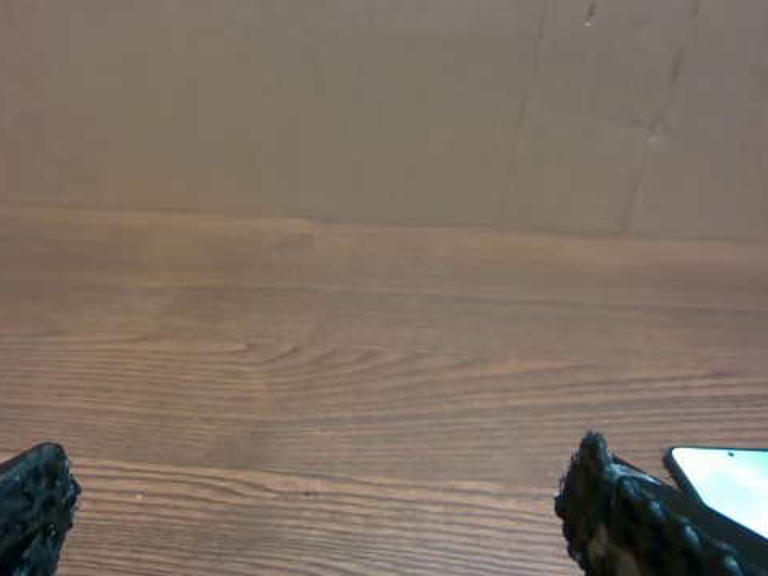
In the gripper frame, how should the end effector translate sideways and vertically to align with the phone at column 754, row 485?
24.3 centimetres right, then 15.7 centimetres down
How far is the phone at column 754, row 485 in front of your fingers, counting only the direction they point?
~14.3 centimetres
